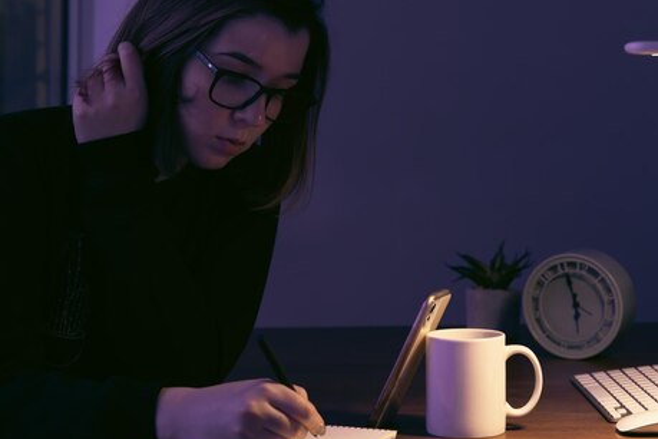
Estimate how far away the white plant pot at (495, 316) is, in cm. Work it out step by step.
Opposite edges: (465, 312), (517, 312)
Physical size: about 9.0 cm
Apparent size = 517 - 465 = 52 px
Focal length: about 1130 px
Distance from the camera = focal length * physical size / apparent size = 1130 * 9.0 / 52 = 195.6 cm
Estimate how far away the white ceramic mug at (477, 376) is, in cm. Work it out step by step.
Opposite edges: (425, 381), (543, 381)
Physical size: about 13.7 cm
Apparent size = 543 - 425 = 118 px
Distance from the camera = focal length * physical size / apparent size = 1130 * 13.7 / 118 = 131.2 cm
